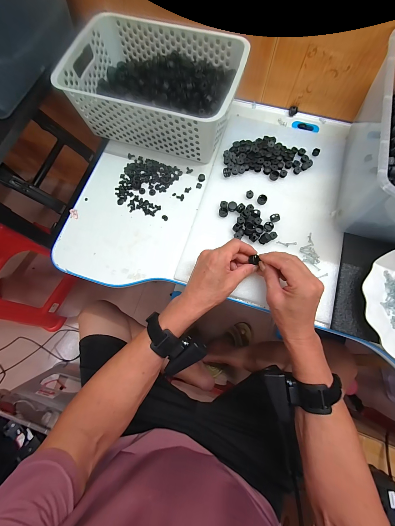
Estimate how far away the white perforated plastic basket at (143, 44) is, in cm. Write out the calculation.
Edge pixels: (53, 71), (228, 116)
Physical size ≈ 35.6 cm
Apparent size = sqrt((228 - 53)^2 + (116 - 71)^2) = 181 px
Focal length ≈ 220 px
Distance = focal length * physical size / apparent size = 220 * 35.6 / 181 = 43.3 cm
